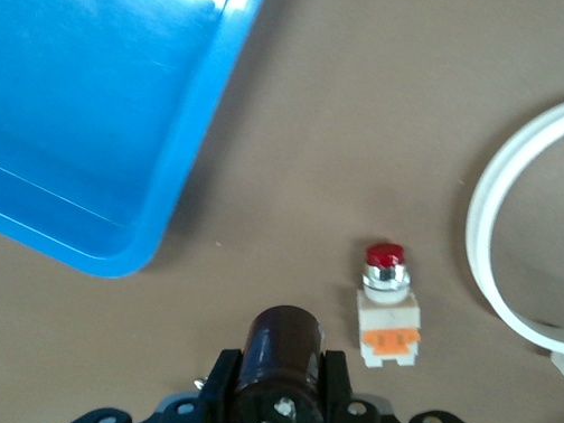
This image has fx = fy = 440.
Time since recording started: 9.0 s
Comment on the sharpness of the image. Slightly soft and grainy
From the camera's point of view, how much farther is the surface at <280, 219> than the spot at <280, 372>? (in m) 0.155 m
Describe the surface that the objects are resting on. A plain brownish-tan flat surface
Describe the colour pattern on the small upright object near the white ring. It has a red top, a shiny silver band, and a white body with an orange patch.
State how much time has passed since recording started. 9.0 s
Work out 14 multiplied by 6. 84
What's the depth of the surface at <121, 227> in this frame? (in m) 0.290 m
